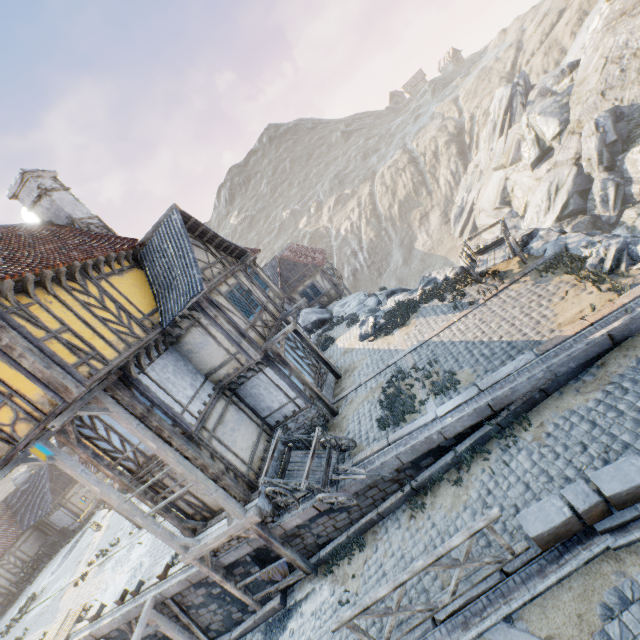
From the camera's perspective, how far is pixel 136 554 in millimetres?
15828

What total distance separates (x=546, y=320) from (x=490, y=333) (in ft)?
5.27

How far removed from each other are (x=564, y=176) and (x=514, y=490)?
1160 inches

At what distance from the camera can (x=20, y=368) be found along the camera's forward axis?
7176 mm

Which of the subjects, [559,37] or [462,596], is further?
[559,37]

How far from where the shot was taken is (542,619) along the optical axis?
4.69 m

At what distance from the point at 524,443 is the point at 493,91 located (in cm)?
5833

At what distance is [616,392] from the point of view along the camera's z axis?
23.1 ft

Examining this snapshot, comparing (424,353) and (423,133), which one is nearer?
(424,353)

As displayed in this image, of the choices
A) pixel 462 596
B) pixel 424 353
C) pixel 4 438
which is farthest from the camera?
pixel 424 353

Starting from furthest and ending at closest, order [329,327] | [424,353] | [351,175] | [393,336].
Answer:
[351,175] → [329,327] → [393,336] → [424,353]

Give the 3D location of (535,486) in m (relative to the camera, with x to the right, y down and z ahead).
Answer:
(4.82, 3.72, 7.15)

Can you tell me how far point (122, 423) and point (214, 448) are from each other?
2843 millimetres

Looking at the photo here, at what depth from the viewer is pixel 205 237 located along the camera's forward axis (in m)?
13.1

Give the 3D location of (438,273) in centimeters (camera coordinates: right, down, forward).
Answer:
(595, -234, 1608)

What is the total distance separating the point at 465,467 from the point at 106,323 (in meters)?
10.9

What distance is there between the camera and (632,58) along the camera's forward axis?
22062 mm

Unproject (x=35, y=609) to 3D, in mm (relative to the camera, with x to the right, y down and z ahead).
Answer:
(-17559, 17868, 19750)

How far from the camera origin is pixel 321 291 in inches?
1079

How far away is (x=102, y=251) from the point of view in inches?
416

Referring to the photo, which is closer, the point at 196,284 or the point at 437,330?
the point at 196,284

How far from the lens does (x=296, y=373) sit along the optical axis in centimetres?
1233

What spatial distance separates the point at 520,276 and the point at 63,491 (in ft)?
122
